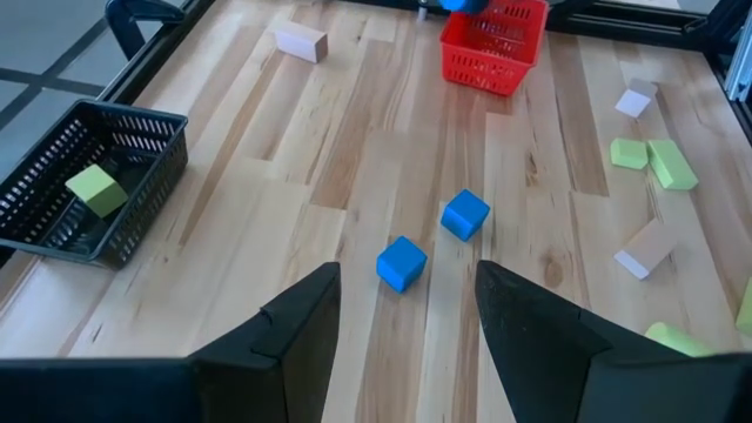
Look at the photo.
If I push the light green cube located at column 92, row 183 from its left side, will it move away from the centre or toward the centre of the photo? Toward the centre.
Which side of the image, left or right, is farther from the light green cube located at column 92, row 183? Right.
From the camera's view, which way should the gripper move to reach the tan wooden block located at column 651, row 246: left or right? Right.
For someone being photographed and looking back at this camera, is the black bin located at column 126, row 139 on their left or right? Right.
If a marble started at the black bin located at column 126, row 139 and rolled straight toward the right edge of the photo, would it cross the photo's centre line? Yes.
